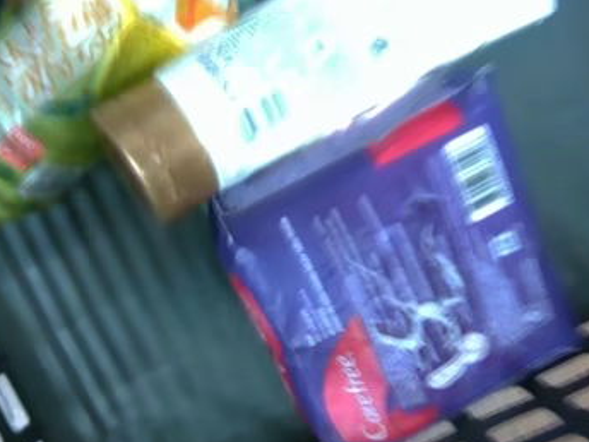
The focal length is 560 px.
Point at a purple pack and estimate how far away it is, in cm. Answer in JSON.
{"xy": [398, 285], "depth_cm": 21.3}
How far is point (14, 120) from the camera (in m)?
0.194
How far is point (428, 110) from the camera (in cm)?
20.4
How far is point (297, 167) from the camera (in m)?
0.203
